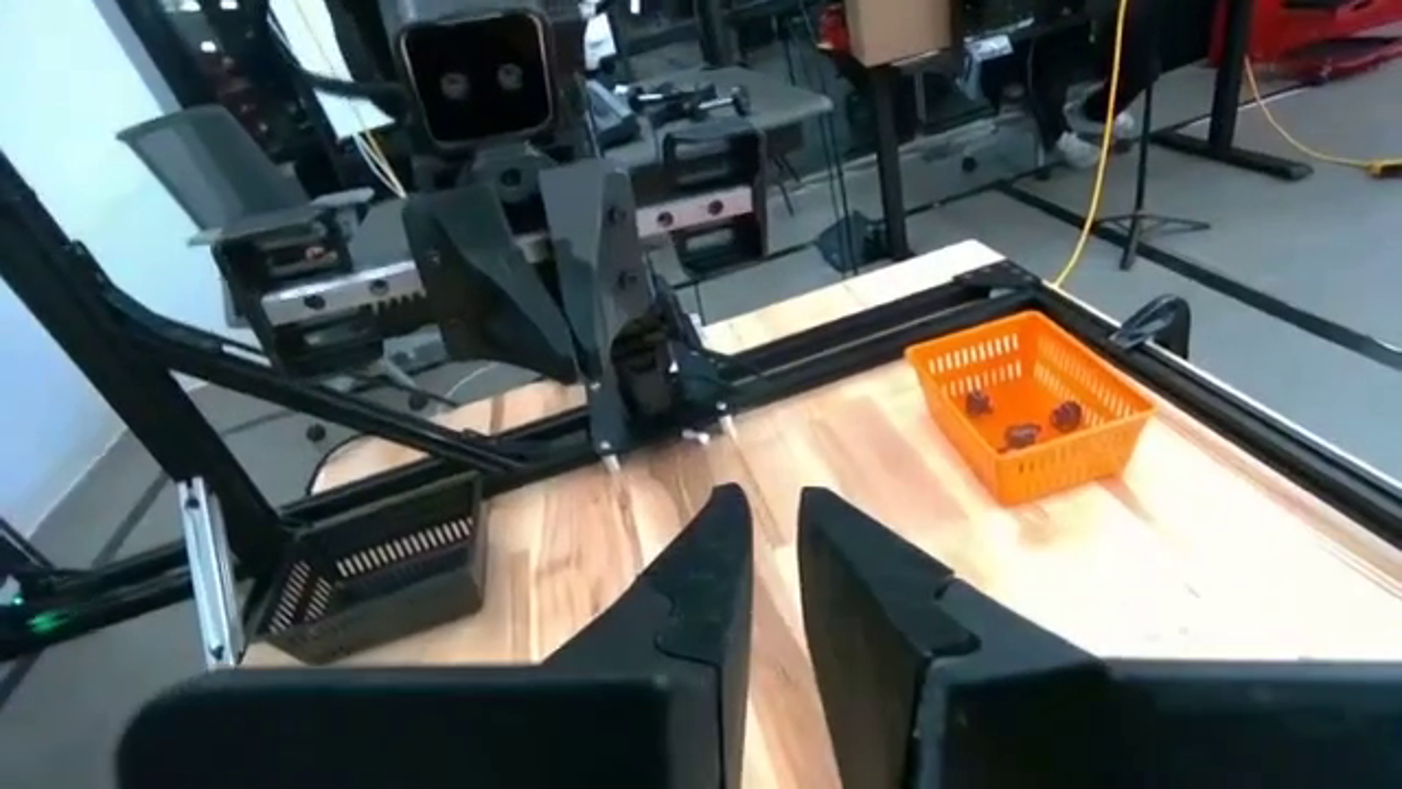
the black tray at pixel column 386, row 559 how wide
Give it in centimeters.
=> Probably around 16.1 cm.
The orange tray at pixel column 1015, row 360 is how far from the black tray at pixel column 386, row 559? Give it in centimeters.
=> ~54.2 cm
Range to the black tray at pixel column 386, row 559? Give it in centimeters.
=> Roughly 58.5 cm from the viewpoint.
